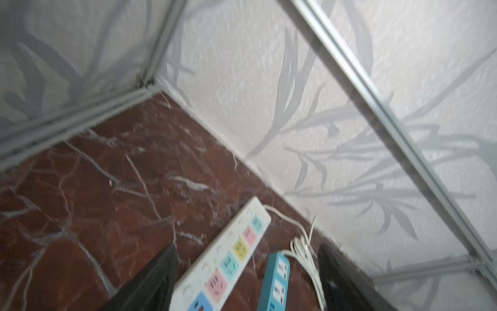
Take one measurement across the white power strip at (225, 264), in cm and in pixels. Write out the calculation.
Physical span ≈ 8.5 cm
Edge pixels: (207, 248), (239, 276)
Span in the image = √((239 − 207)² + (276 − 248)²) = 43 px
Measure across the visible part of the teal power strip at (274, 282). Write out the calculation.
Physical span ≈ 6.1 cm
Edge pixels: (263, 281), (288, 284)
Span in the image = √((288 − 263)² + (284 − 281)²) = 25 px
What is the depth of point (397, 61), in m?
0.401
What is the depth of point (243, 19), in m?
0.421
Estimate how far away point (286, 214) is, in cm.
60.9
